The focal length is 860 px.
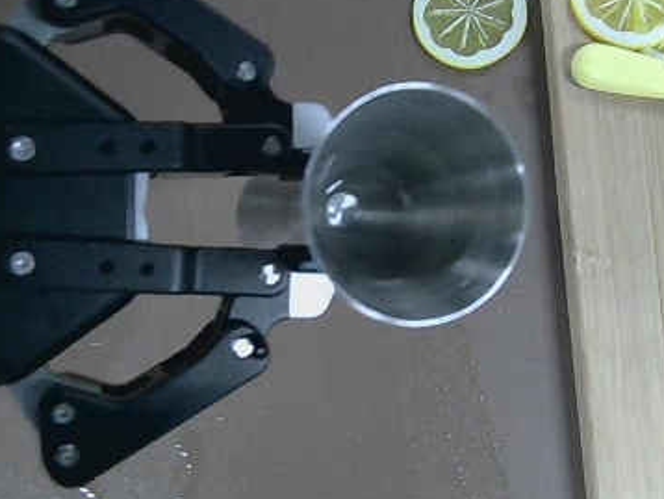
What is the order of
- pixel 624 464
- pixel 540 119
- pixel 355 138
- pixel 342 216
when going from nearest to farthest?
pixel 355 138 < pixel 342 216 < pixel 624 464 < pixel 540 119

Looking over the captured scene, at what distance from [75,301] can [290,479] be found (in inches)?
9.67

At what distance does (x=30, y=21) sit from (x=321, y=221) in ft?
0.284

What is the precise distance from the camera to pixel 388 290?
0.208 meters

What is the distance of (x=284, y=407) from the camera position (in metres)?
0.430

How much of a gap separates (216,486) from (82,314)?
0.242 m

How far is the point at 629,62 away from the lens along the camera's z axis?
41.7 centimetres

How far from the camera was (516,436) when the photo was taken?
427 millimetres

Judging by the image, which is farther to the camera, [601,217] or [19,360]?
[601,217]

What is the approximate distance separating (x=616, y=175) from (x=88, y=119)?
295mm

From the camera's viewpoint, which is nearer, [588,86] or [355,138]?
[355,138]

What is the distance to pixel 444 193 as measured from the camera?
21.7 centimetres

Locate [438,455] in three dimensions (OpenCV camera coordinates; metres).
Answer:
(0.053, 0.103, 0.427)

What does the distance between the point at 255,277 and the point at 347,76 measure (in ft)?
0.831

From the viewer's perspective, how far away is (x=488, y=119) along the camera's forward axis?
0.603ft

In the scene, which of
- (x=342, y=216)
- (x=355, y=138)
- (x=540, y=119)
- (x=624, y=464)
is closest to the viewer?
(x=355, y=138)

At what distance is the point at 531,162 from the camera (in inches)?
17.35

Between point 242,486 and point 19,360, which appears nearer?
point 19,360

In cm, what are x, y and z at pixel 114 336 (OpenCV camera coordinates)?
(-11.0, 4.4, 43.4)

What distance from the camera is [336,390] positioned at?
16.93 inches

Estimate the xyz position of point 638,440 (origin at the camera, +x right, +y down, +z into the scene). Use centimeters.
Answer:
(14.8, 9.2, 41.0)

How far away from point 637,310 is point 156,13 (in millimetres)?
292

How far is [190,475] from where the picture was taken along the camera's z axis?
427 mm
